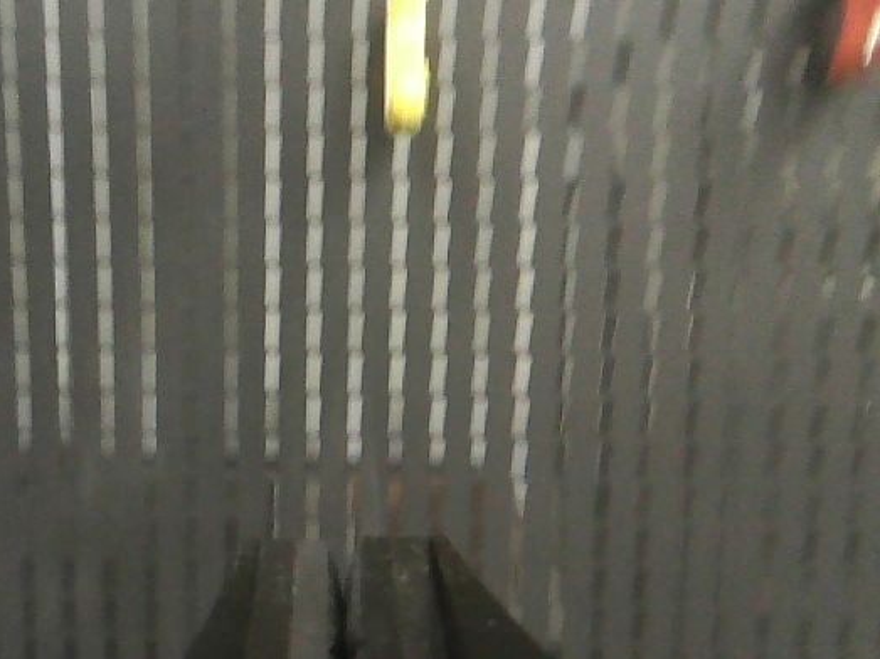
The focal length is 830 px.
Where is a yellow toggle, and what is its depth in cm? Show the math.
Location: (404, 32)
Opposite edges: (386, 67), (428, 67)
Size in the image = 428 - 386 = 42 px
Real size ≈ 1.5 cm
Distance from the camera = focal length · real size / size in the image = 830 · 1.5 / 42 = 29.6 cm
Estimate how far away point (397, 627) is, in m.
0.092
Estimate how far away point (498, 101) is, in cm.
31.2
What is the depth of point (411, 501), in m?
0.326
